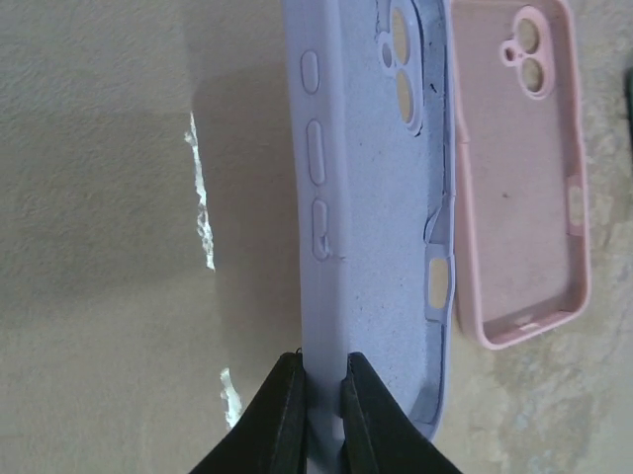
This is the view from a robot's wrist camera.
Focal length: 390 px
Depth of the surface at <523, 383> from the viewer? About 7.6 in
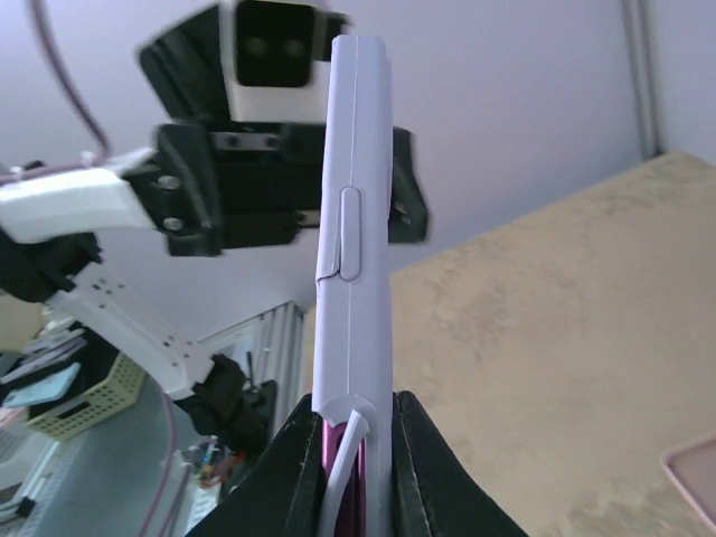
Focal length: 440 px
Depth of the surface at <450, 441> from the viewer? About 19.9 in
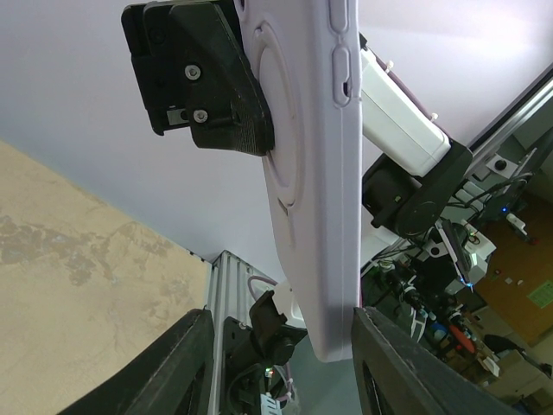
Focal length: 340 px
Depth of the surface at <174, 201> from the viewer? About 29.9 in
